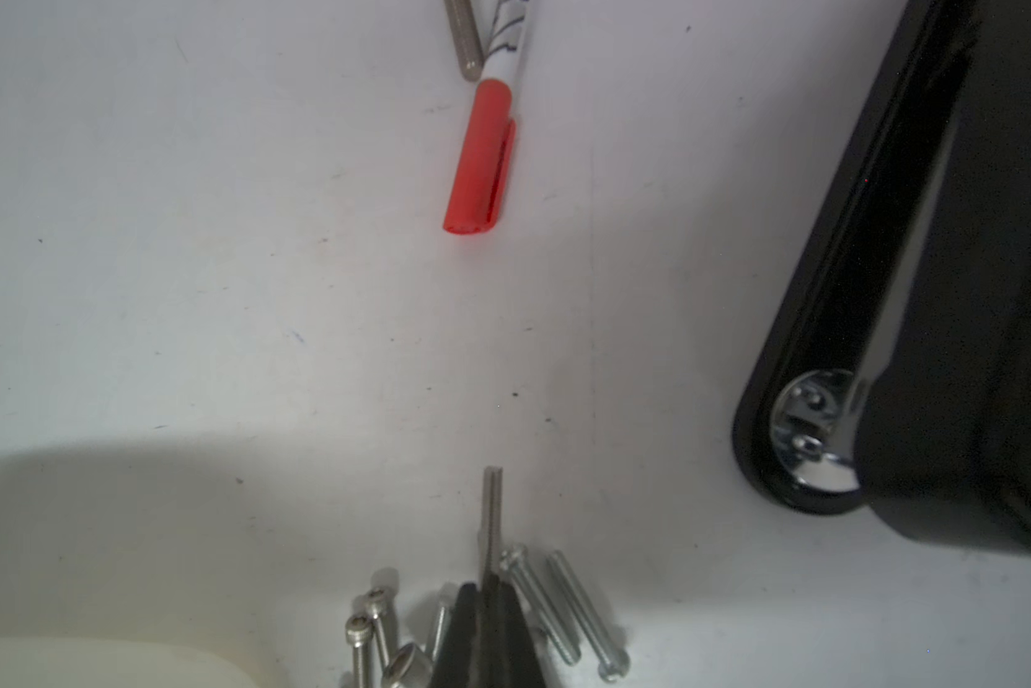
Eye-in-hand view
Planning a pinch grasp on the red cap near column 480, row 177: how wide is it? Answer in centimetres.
Around 1.4 cm
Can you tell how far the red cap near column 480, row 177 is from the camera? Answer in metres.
Around 0.121 m
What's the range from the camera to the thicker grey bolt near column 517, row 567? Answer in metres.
Around 0.120 m
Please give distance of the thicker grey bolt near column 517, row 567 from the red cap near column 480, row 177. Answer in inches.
Around 4.2 in
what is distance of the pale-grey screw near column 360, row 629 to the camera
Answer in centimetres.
Around 12.3 cm
